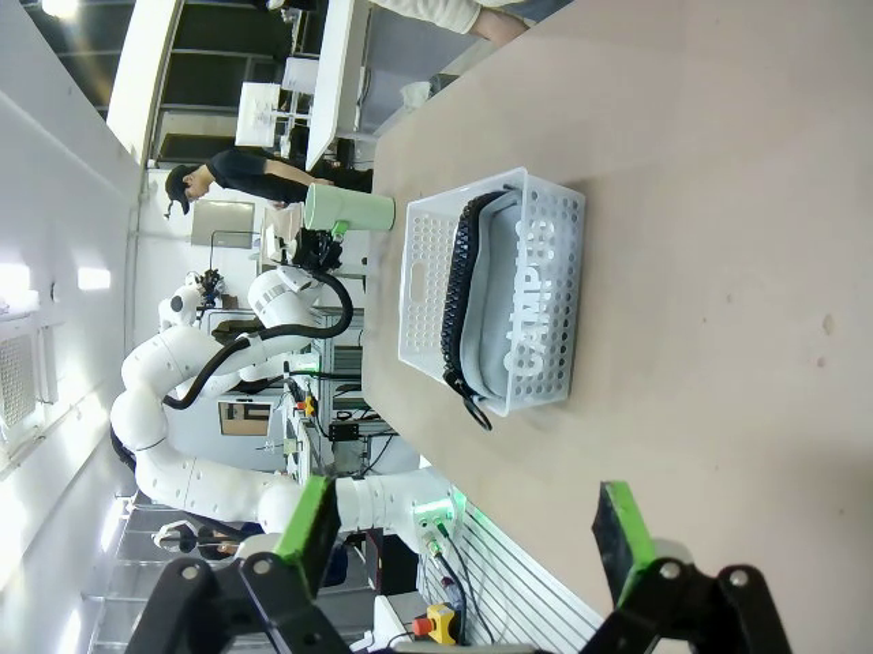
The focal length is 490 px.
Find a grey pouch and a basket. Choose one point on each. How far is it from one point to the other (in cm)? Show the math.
Grey pouch: pixel (478, 309), depth ≈ 44.8 cm
Basket: pixel (540, 326), depth ≈ 42.3 cm
Gap in the image plane ≈ 5.5 cm
Depth gap = 44.8 − 42.3 = 2.5 cm
Straight-line distance = √(gap in the image plane² + depth gap²) = √(5.5² + 2.5²) = 6.0 cm
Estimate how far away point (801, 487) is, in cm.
23.1
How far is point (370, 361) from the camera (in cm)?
106.4
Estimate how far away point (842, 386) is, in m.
0.212
